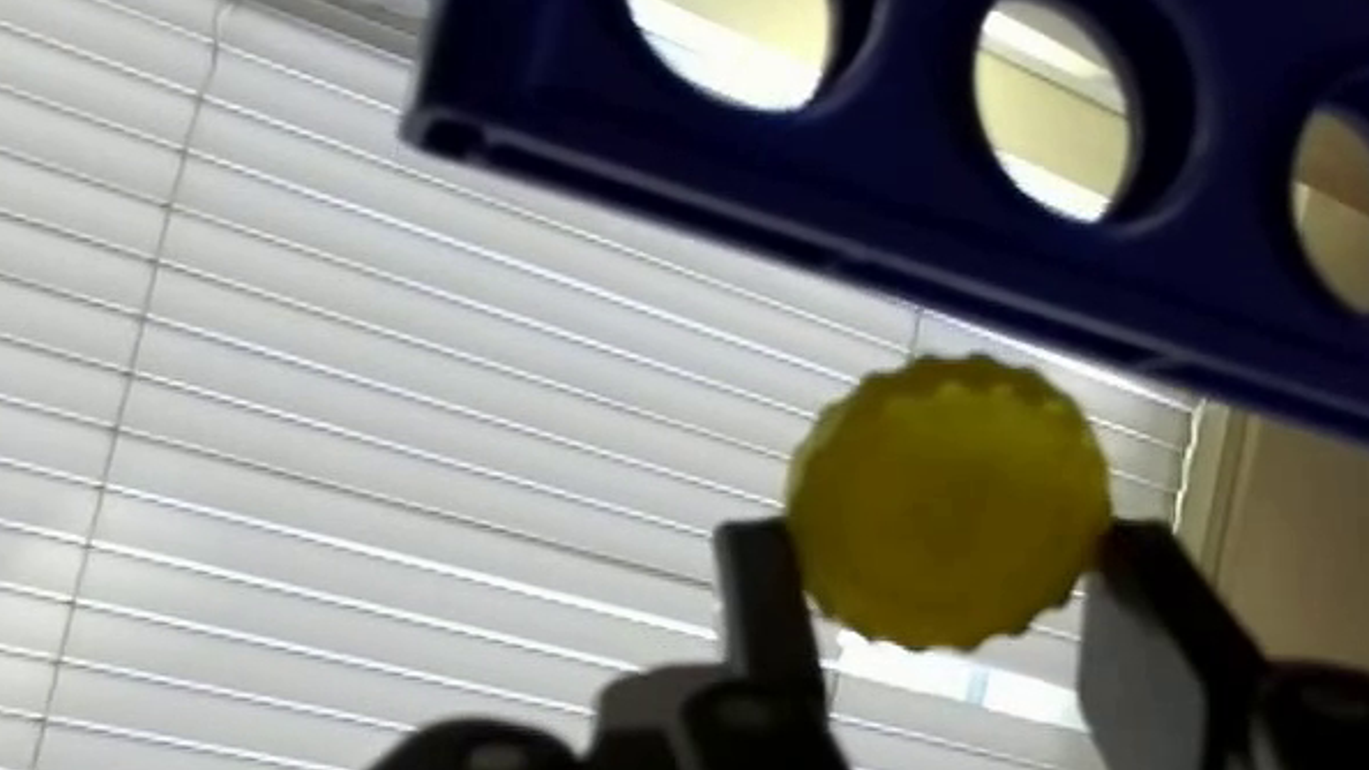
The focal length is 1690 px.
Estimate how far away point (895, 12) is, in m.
0.152
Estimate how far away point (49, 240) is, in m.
0.612
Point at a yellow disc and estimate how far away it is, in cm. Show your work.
Pixel: (950, 478)
Endpoints: (787, 503), (1107, 503)
Span in the image = 1107 - 787 = 320 px
Actual span: about 3.0 cm
Distance = focal length * actual span / span in the image = 1690 * 3.0 / 320 = 15.8 cm
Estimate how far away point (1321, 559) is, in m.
0.853
